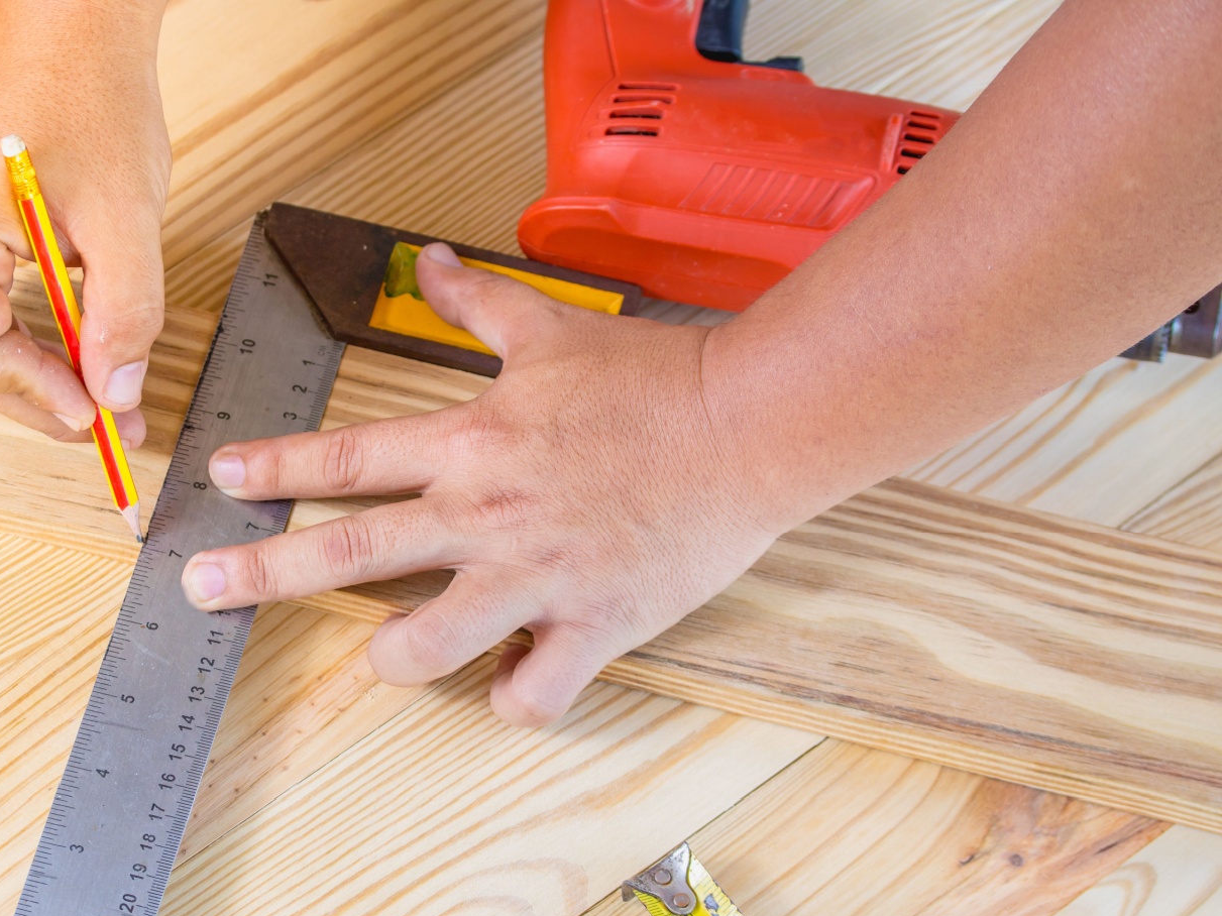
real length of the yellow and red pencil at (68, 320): 0.128 m
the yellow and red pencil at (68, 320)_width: 0.006 m
